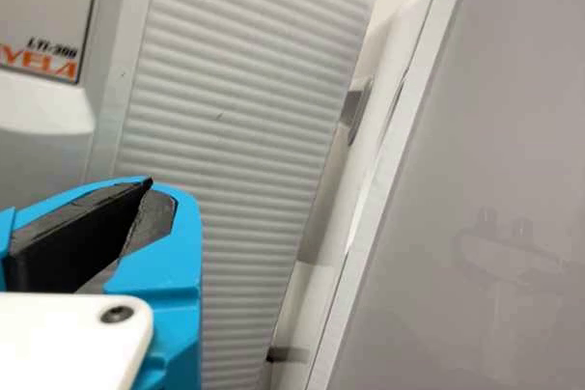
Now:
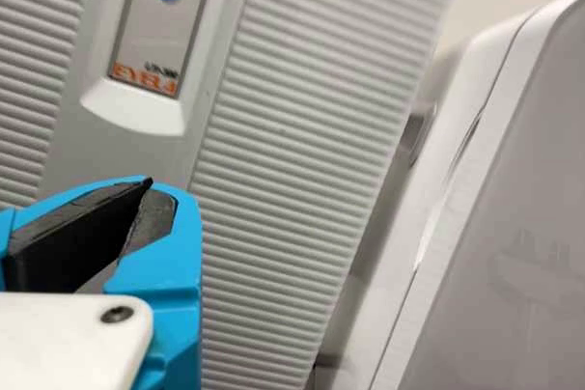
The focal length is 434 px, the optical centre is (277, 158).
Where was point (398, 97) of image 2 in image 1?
[326, 69]
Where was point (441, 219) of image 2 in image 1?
[369, 197]
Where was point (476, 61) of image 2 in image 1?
[404, 24]
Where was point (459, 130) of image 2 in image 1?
[387, 99]
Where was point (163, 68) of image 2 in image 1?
[55, 44]
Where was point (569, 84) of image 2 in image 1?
[490, 34]
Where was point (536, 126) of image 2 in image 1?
[457, 85]
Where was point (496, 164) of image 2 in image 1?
[417, 130]
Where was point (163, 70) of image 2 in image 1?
[55, 48]
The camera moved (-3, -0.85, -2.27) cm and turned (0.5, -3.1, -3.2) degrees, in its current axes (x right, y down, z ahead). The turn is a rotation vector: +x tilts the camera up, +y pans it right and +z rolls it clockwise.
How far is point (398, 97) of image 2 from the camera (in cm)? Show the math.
Match in image 1: (326, 69)
Lens distortion: small
With the camera's turn undone = (326, 69) rotated by (-0.5, 3.1, 3.2) degrees = (355, 76)
Parallax in x = 355 - 398 = -43 px
Pixels from centre = 355 - 277 = 78 px
Depth = (focal length · move right - pixels from centre · move ahead) / parallax = (434 · (-3) - 78 · (-2.27)) / (-43) = (-1302 - (-177.06)) / (-43) = -1124.94 / (-43) = 26.2 cm
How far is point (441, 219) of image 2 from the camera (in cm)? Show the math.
Match in image 1: (369, 197)
Lens distortion: small
With the camera's turn undone = (369, 197) rotated by (-0.5, 3.1, 3.2) degrees = (391, 207)
Parallax in x = 391 - 441 = -50 px
Pixels from centre = 391 - 277 = 114 px
Depth = (focal length · move right - pixels from centre · move ahead) / parallax = (434 · (-3) - 114 · (-2.27)) / (-50) = (-1302 - (-258.78)) / (-50) = -1043.22 / (-50) = 20.9 cm
